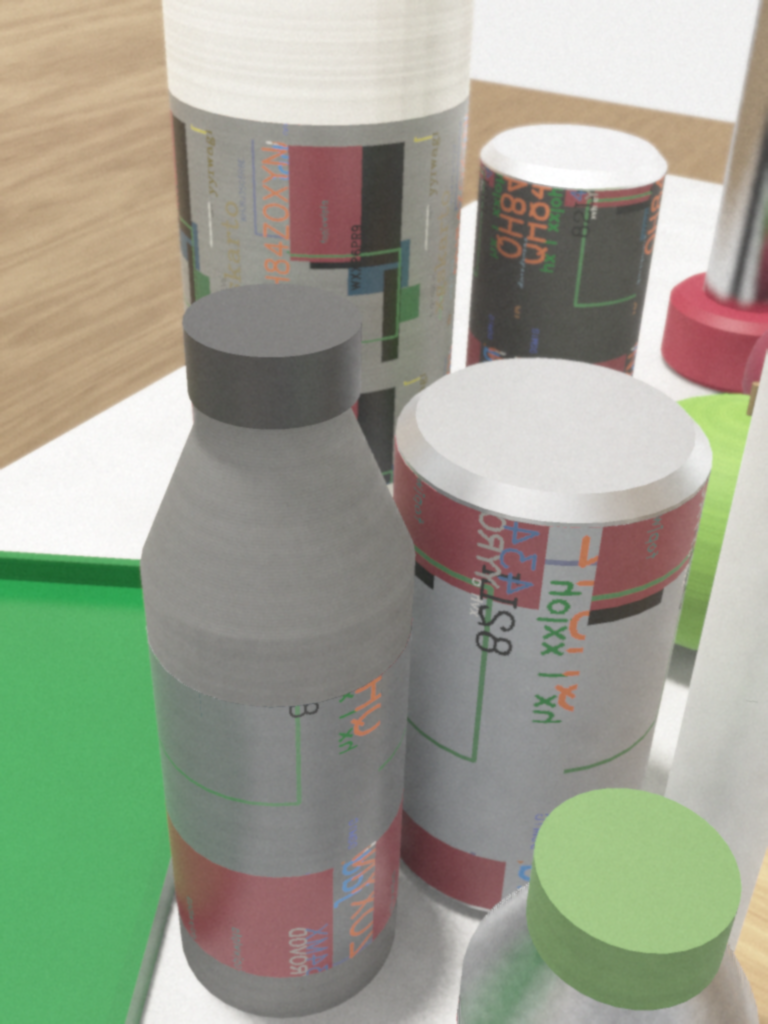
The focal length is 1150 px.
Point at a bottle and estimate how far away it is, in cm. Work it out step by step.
Position in the image: (280, 657)
Endpoints: (149, 651), (410, 651)
Size in the image = 410 − 149 = 261 px
Physical size ≈ 5.0 cm
Distance from the camera = focal length × physical size / size in the image = 1150 × 5.0 / 261 = 22.0 cm
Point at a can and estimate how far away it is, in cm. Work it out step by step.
Position in the image: (563, 245)
Endpoints: (474, 243), (652, 256)
Size in the image = √((652 − 474)² + (256 − 243)²) = 178 px
Physical size ≈ 6.4 cm
Distance from the camera = focal length × physical size / size in the image = 1150 × 6.4 / 178 = 41.3 cm
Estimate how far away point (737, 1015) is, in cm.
17.5
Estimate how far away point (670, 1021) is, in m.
0.166
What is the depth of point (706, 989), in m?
0.169
